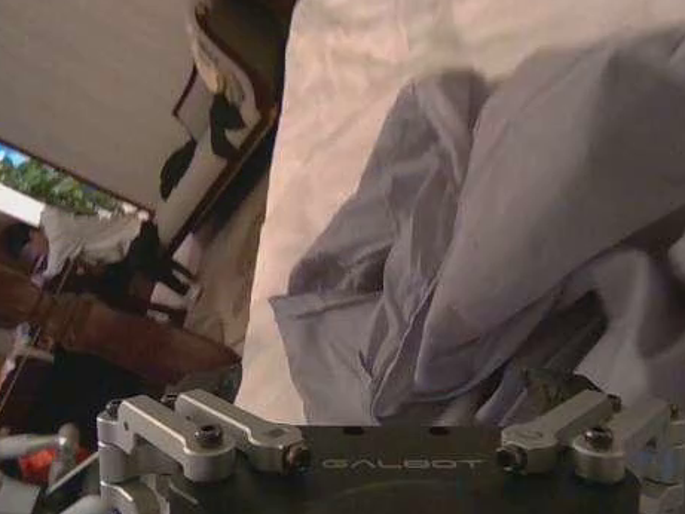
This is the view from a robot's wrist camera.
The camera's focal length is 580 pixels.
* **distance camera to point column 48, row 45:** 3.79 m
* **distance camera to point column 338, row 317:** 0.49 m
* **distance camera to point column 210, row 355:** 0.98 m
